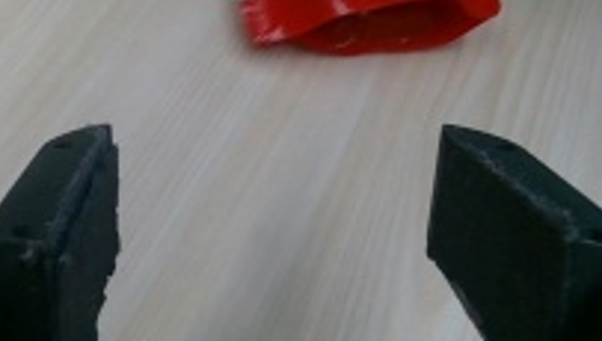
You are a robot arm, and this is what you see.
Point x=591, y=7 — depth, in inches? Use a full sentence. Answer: The z-distance from the camera to point x=591, y=7 is 10.1 inches.
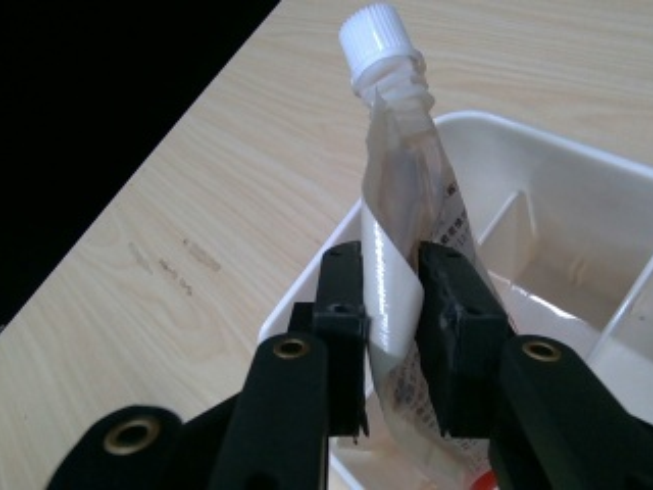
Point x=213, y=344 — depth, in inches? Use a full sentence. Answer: The z-distance from the camera to point x=213, y=344 is 11.6 inches.
